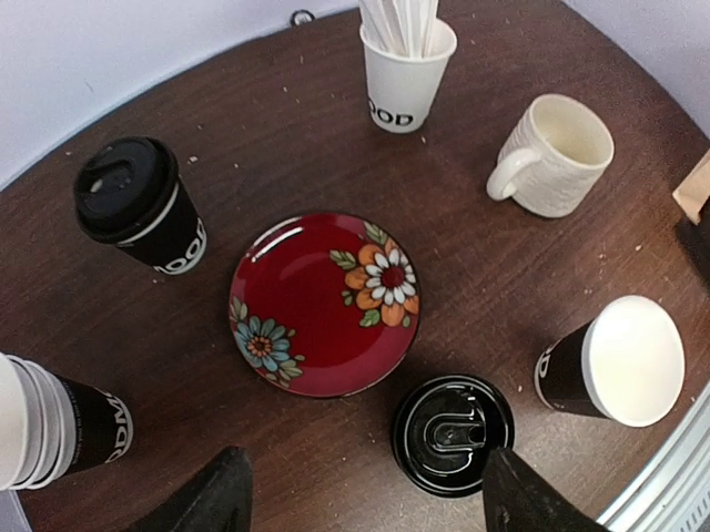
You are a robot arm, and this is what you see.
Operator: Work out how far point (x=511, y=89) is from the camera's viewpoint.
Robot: The camera is 41.8 centimeters from point (x=511, y=89).
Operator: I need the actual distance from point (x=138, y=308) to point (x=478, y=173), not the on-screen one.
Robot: Estimated: 36.5 centimeters.
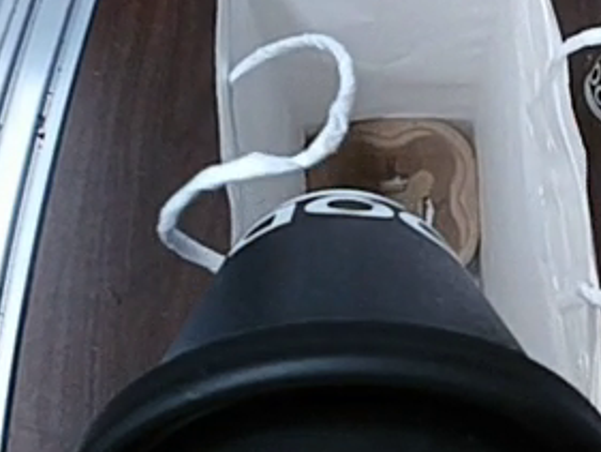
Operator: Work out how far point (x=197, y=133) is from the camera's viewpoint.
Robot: The camera is 49.5 centimeters from point (x=197, y=133).
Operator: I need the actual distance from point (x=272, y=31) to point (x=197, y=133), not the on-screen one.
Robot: Estimated: 23.9 centimeters.
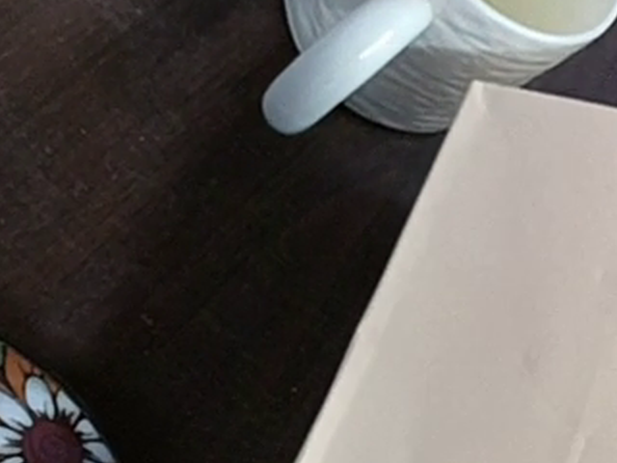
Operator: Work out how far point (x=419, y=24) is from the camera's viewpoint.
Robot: The camera is 17.1 centimeters from point (x=419, y=24).
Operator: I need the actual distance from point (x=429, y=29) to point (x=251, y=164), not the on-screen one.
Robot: Estimated: 7.9 centimeters.
